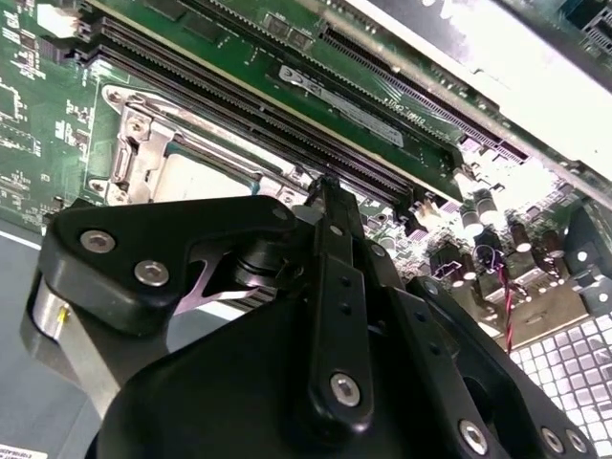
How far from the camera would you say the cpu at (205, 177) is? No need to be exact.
17 cm.

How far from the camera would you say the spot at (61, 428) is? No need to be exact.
18 cm.

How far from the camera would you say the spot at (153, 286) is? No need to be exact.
7 cm.

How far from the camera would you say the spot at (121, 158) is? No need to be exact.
17 cm.

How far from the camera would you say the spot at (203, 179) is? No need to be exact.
17 cm.

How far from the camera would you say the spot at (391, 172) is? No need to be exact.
16 cm.

